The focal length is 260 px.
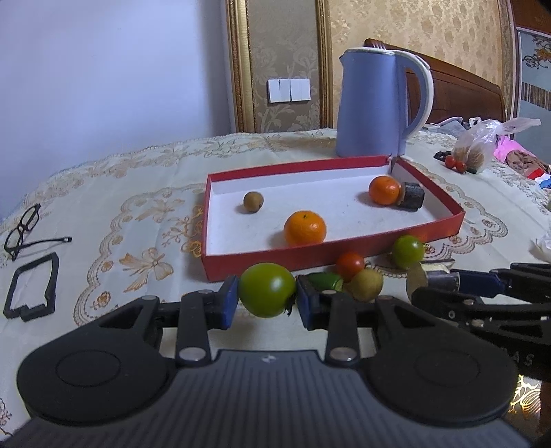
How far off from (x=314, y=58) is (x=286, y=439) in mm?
996

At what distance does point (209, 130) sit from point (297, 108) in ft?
1.09

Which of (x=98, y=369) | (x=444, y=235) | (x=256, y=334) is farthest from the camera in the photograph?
(x=444, y=235)

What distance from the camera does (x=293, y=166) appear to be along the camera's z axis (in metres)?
0.37

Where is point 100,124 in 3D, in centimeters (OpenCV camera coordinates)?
(-60.4, -34.1, 73.7)

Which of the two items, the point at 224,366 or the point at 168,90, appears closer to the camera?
the point at 224,366

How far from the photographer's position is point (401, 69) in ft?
1.15

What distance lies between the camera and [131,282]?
8.80 inches

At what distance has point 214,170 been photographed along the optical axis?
17.48 inches

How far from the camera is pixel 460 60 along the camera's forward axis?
1066 mm

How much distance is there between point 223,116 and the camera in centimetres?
87.6

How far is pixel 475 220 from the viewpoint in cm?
27.6

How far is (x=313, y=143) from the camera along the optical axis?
549mm

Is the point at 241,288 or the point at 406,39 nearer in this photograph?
the point at 241,288

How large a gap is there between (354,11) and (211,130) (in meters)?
0.81

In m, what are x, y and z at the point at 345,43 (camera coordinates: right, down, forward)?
(0.321, -0.718, 0.840)

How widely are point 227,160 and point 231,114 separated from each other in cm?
44.9

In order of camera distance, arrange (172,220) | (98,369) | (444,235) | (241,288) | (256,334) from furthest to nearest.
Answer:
(172,220) → (444,235) → (256,334) → (241,288) → (98,369)

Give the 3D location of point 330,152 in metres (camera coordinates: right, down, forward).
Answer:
(0.127, -0.135, 0.499)

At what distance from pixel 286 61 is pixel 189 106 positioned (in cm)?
37.8

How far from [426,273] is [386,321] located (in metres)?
0.11

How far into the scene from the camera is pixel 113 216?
0.34 m

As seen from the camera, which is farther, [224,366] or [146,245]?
[146,245]
